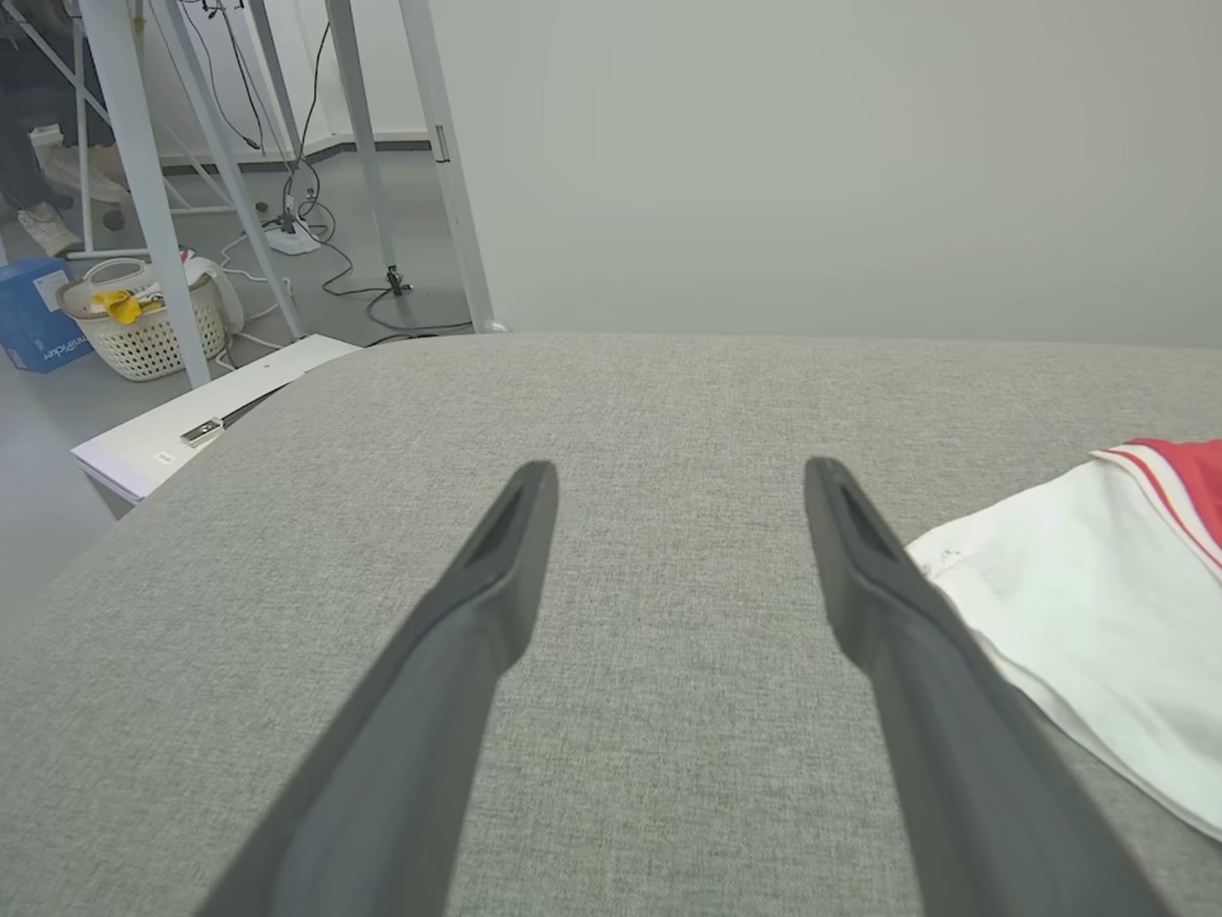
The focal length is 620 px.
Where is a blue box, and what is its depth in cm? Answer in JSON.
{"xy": [14, 291], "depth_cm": 100.8}
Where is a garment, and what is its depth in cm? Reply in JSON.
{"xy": [1213, 590], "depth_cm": 20.3}
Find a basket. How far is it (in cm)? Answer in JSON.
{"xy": [139, 348], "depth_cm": 98.9}
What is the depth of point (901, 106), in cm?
48.5
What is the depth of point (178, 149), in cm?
209.7
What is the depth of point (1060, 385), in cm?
32.2
